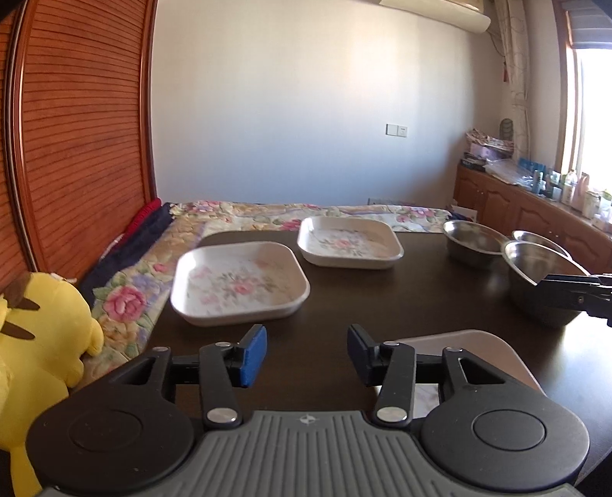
Do you think the surface at x=482, y=310 or the surface at x=351, y=168 is closer to the camera?
the surface at x=482, y=310
How far off is the surface at x=122, y=183 from whoever took this picture in cm?
87.5 centimeters
Estimate the distance from the camera to the surface at x=203, y=307. [cm]
28.0 centimeters
